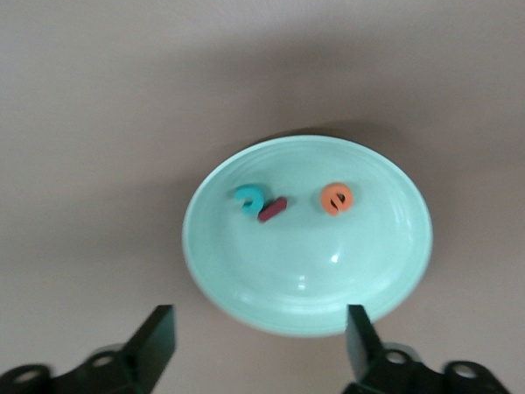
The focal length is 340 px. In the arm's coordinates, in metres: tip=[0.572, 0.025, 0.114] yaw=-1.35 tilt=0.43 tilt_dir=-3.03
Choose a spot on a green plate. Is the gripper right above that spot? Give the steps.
Green plate: at (385, 270)
Going straight down, the gripper lands at: (276, 188)
Gap right in the image ≈ 0.095 m
Gap up in the image ≈ -0.079 m
Image right, in the arm's axes = (cos(yaw), sin(yaw)) = (cos(-1.35), sin(-1.35)) = (0.219, -0.976)
Image up, in the arm's axes = (-sin(yaw), cos(yaw)) = (0.976, 0.219)
Move = gap right * image right + gap up * image up = 0.095 * (0.219, -0.976) + (-0.079) * (0.976, 0.219) = (-0.056, -0.110) m
New position = tip + move = (0.572, 0.025) + (-0.056, -0.110) = (0.516, -0.085) m
Length of the move = sqrt((-0.056)^2 + (-0.110)^2) = 0.123 m
Lined up (within 0.02 m)? 0.123 >= 0.02, so no
